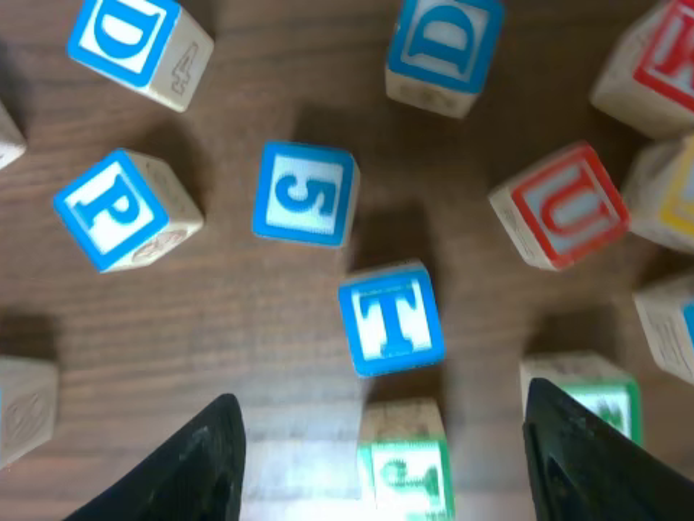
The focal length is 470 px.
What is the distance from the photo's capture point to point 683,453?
0.174 meters

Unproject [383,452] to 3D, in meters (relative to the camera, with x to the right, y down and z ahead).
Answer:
(0.012, 0.063, 0.153)

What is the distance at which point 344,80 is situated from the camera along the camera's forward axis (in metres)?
0.178

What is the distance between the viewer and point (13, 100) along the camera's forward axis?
18.9cm

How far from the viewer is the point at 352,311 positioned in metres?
0.151

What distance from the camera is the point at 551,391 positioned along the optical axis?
85 mm

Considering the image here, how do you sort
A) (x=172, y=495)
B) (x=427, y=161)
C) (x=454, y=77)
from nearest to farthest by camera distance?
(x=172, y=495)
(x=454, y=77)
(x=427, y=161)

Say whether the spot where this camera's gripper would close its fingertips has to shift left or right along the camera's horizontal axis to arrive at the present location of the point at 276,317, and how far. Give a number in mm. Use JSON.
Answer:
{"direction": "left", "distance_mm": 32}

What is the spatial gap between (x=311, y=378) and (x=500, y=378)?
0.242 ft

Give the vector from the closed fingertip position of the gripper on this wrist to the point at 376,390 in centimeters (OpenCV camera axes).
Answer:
(0.7, 1.6, 8.8)

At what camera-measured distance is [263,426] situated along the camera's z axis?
7.41 inches

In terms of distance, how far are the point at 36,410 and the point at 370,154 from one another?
16.0 centimetres

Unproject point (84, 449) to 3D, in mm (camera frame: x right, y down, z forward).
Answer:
(-106, 77, 195)

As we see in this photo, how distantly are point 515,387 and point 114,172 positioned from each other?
0.532 ft

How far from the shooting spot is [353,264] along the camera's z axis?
181mm

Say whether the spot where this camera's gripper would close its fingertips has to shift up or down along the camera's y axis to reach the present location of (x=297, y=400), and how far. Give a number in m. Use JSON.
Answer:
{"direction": "down", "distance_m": 0.021}

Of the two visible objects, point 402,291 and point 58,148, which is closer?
point 402,291

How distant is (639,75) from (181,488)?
16.1 centimetres

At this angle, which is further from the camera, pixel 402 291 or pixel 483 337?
pixel 483 337

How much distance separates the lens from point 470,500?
18.2 cm

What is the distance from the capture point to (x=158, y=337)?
0.190 m

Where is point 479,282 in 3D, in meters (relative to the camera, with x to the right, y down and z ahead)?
(0.051, 0.009, 0.177)

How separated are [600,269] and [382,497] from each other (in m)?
0.114

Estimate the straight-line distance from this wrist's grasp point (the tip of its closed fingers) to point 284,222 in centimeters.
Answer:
7.7

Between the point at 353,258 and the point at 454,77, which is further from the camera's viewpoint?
the point at 353,258

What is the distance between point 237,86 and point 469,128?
90mm

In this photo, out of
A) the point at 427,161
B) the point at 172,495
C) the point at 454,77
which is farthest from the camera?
the point at 427,161
